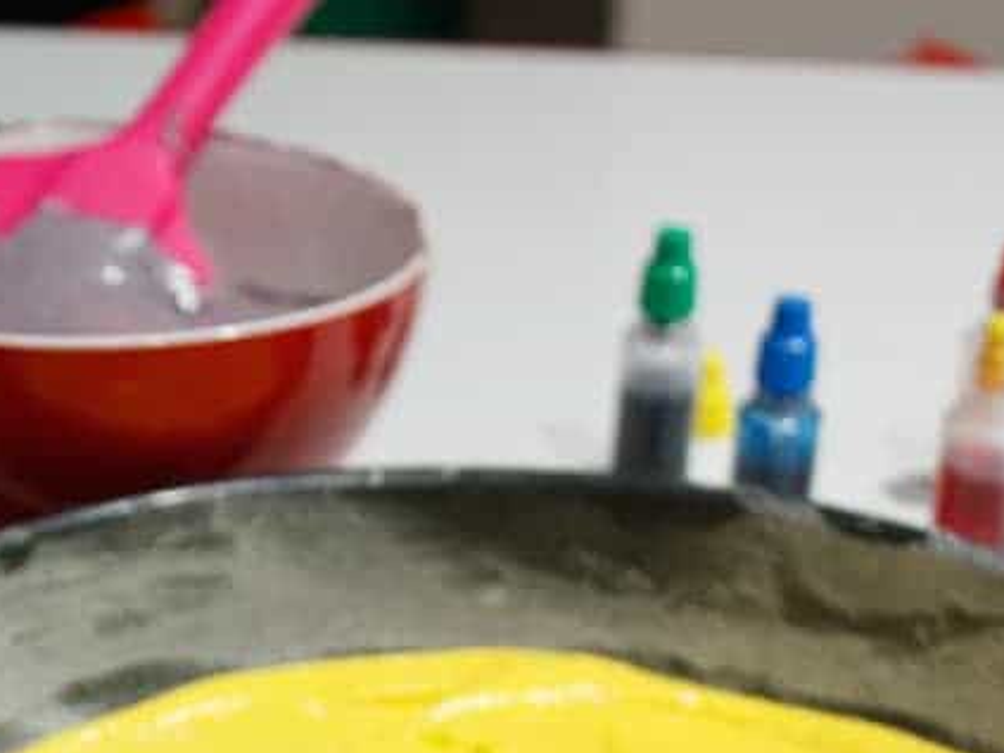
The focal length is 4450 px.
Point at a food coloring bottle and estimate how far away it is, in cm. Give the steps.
Location: (661, 366)
Opposite edges: (646, 481), (675, 226)
Span in the image = sqrt((675 - 646)^2 + (481 - 226)^2) = 257 px
Physical span: about 5.2 cm
Distance = focal length * physical span / span in the image = 4450 * 5.2 / 257 = 90.0 cm
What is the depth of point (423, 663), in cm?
83.9
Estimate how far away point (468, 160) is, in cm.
117.1
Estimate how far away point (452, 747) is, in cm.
81.5
